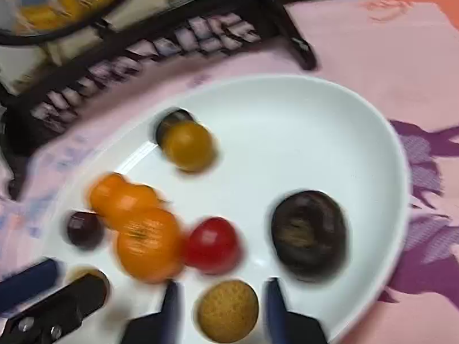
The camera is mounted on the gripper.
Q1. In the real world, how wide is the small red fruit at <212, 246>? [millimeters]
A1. 30 mm

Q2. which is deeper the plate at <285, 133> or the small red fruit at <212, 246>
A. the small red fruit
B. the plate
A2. B

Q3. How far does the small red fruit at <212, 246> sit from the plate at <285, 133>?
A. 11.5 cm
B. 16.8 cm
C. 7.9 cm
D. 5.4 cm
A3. A

